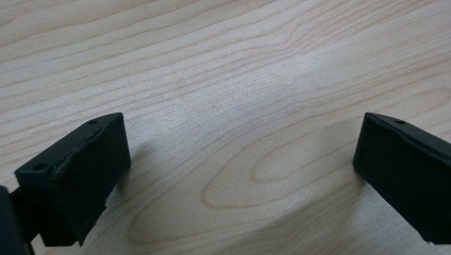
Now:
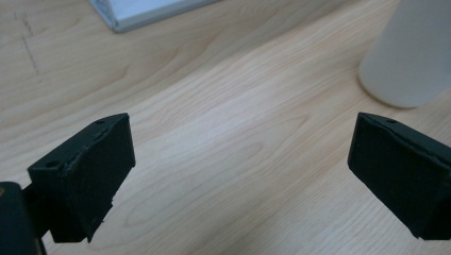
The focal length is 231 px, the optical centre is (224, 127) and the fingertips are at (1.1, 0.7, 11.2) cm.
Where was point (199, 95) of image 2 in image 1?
[344, 7]
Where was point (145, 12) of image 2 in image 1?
out of view
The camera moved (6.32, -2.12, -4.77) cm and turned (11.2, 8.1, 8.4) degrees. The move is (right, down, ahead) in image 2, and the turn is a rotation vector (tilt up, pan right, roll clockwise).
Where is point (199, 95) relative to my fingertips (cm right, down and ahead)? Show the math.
In image 1: (344, 7)
Lens distortion: small
Corrected for the turn = (344, 7) rotated by (-11.2, -8.1, -8.4) degrees = (285, 53)
Disparity in x = 285 - 199 = 86 px
Pixels from centre = 285 - 224 = 61 px
Depth = (focal length × move right - pixels from centre × move ahead) / disparity = (231 × 6.32 - 61 × (-4.77)) / 86 = (1459.92 - (-290.97)) / 86 = 1750.89 / 86 = 20.4 cm
Right of the camera = (x - centre x) × depth / focal length = (199 - 224) × 20.4 / 231 = -2.2 cm
Down from the camera = (y - centre y) × depth / focal length = (95 - 127) × 20.4 / 231 = -2.8 cm
From the fingertips = (right, down, depth) - fingertips = (-2.2, -2.8, 20.4) - (1.1, 0.7, 11.2) = (-3.3, -3.5, 9.2) cm
Between the fingers? no
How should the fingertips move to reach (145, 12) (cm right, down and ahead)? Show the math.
In image 1: out of view, so can't triangulate
Depth by eye ≈ 24.2 cm
Right of the camera ≈ -8.4 cm
Down from the camera ≈ -12.2 cm
From the fingertips = (right, down, depth) - fingertips = (-8.4, -12.2, 24.2) - (1.1, 0.7, 11.2) = (-9.5, -12.9, 13.0) cm
Between the fingers? no
